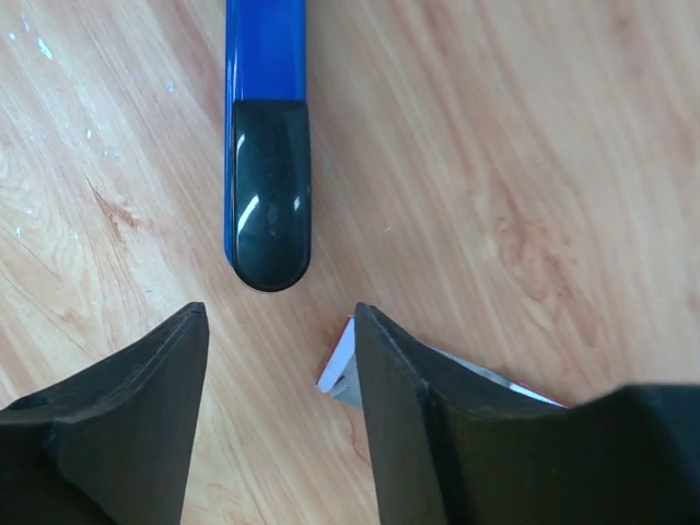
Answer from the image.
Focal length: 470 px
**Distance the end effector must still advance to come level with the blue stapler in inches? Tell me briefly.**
1.6 inches in the pointing direction.

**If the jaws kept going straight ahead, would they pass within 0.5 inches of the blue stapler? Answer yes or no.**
No

